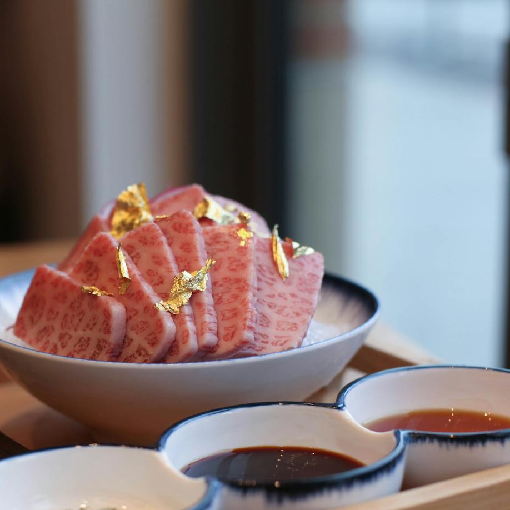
For this image, determine the depth of the wagyu beef slice near x=191, y=263. (in centimetres) A rough figure will do. roughly 51 centimeters
